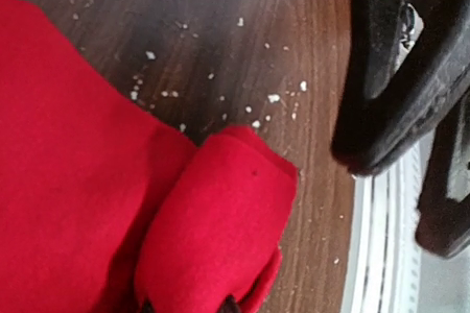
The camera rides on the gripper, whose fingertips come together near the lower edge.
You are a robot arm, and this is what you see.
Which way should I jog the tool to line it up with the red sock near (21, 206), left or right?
left
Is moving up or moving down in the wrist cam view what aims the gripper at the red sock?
up
